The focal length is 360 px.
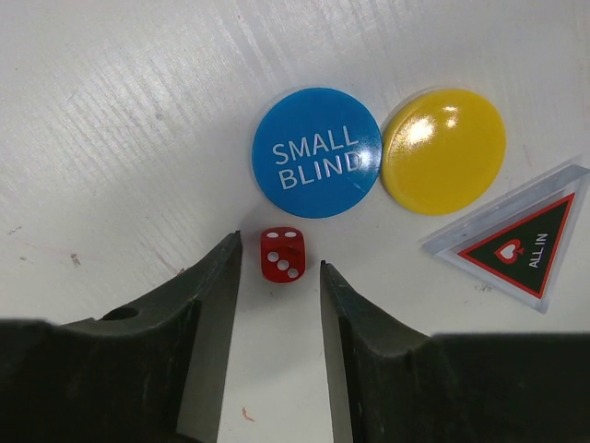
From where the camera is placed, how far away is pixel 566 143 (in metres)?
0.148

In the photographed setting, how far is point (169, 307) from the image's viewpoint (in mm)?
81

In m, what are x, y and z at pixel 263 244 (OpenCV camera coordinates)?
(-0.013, 0.007, 0.142)

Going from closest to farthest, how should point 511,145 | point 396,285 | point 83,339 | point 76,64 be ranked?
point 83,339 → point 76,64 → point 511,145 → point 396,285

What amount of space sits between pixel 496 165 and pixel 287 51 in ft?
0.309

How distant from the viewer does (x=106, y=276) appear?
15.6 cm

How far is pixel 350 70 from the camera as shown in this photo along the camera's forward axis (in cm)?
13.0

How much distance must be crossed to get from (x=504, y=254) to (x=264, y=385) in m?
0.134

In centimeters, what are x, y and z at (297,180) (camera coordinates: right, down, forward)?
(0.0, -1.8, 14.1)

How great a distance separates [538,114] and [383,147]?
0.064 m

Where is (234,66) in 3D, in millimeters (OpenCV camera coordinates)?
(-22, -56, 126)

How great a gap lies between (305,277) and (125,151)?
0.090m

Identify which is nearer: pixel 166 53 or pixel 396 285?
pixel 166 53

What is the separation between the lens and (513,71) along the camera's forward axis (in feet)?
0.440

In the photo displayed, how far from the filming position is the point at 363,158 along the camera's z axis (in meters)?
0.139

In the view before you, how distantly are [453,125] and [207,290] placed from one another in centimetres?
10.9

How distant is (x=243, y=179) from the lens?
143 mm

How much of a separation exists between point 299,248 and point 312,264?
0.89 inches

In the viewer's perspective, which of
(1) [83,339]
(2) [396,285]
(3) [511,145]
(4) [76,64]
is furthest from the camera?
(2) [396,285]

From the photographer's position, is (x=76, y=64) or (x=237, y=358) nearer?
(x=76, y=64)

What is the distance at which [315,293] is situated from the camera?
0.551ft

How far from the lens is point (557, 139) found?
5.77 inches
